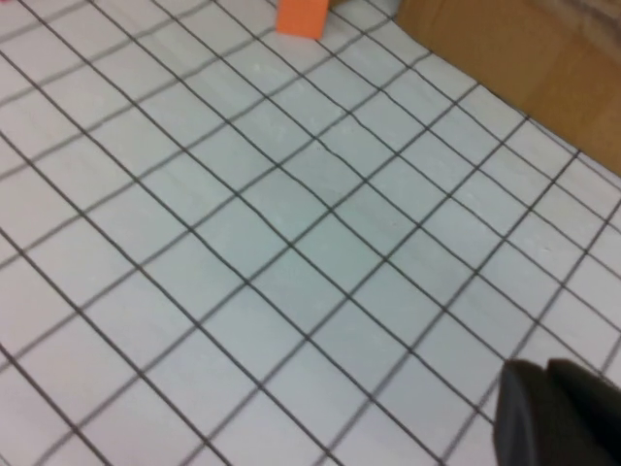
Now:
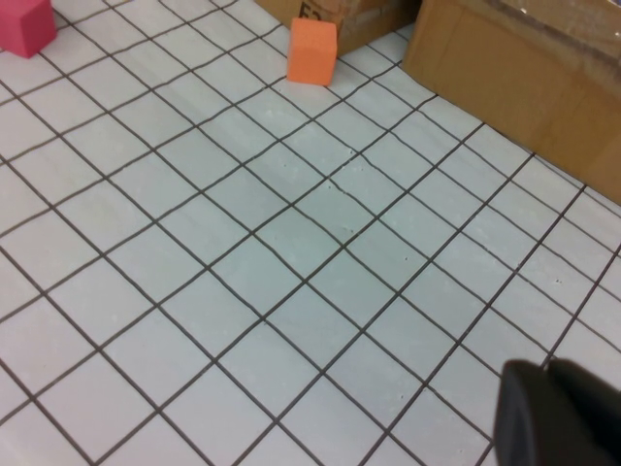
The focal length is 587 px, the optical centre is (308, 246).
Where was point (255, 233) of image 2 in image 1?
[240, 194]
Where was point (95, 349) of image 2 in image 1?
[75, 311]
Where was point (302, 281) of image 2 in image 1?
[287, 244]
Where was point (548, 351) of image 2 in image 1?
[535, 319]
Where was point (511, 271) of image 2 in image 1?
[500, 238]
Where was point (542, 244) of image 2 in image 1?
[533, 210]
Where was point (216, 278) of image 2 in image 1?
[200, 240]
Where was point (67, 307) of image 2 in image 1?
[45, 267]
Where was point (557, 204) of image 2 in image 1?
[549, 169]
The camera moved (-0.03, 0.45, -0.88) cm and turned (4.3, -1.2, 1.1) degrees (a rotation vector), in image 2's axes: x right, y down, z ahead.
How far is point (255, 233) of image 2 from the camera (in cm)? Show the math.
Same point in image 1: (240, 194)
Lens distortion: small
With the camera's turn undone = (240, 194) rotated by (-4.3, 1.2, -1.1) degrees = (252, 239)
Disparity in y = 239 - 233 = 6 px, too small to triangulate
Depth ~ 39.2 cm
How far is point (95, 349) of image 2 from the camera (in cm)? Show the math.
Same point in image 1: (75, 311)
Lens distortion: small
With the camera's turn undone = (75, 311) rotated by (-4.3, 1.2, -1.1) degrees = (88, 360)
Disparity in y = 360 - 349 = 11 px
Pixels from centre = 360 - 246 = 114 px
Depth = (focal length * move down - pixels from centre * move ahead) / disparity = (587 * 0.45 - 114 * (-0.88)) / 11 = (264.15 - (-100.32)) / 11 = 364.47 / 11 = 33.1 cm
